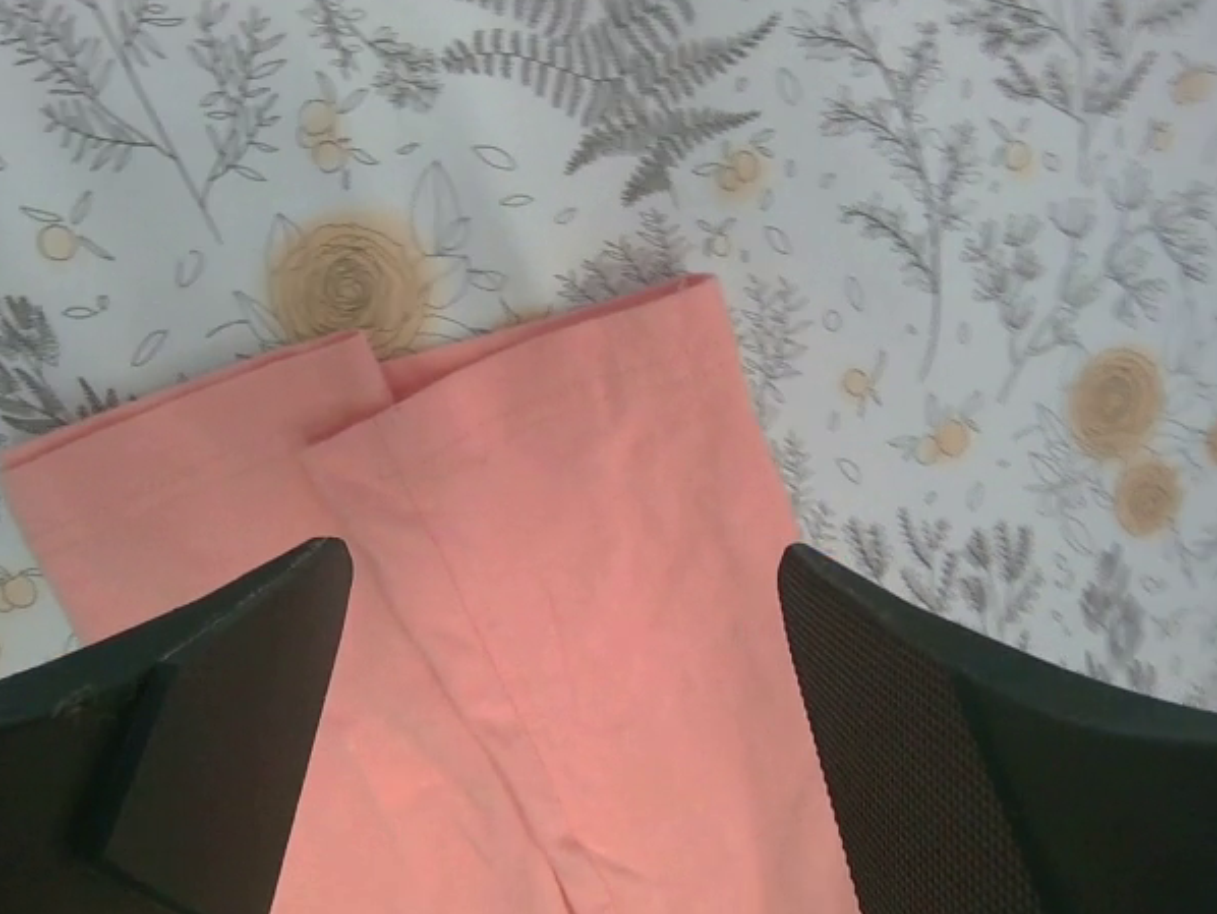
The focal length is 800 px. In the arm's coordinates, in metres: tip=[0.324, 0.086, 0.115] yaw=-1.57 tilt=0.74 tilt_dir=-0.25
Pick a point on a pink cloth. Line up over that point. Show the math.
Pink cloth: at (564, 754)
Going straight down, the gripper lands at: (488, 472)
Error right in the picture ≈ 0.025 m
Error up in the picture ≈ -0.098 m
Picture right, in the arm's axes = (cos(yaw), sin(yaw)) = (cos(-1.57), sin(-1.57)) = (0.001, -1.000)
Picture up, in the arm's axes = (-sin(yaw), cos(yaw)) = (1.000, 0.001)
Move = error right × picture right + error up × picture up = 0.025 × (0.001, -1.000) + (-0.098) × (1.000, 0.001) = (-0.098, -0.025) m
New position = tip + move = (0.324, 0.086) + (-0.098, -0.025) = (0.226, 0.061) m
Length of the move = √((-0.098)² + (-0.025)²) = 0.101 m
Lined up before the move (within 0.02 m)? 0.101 ≥ 0.02, so no
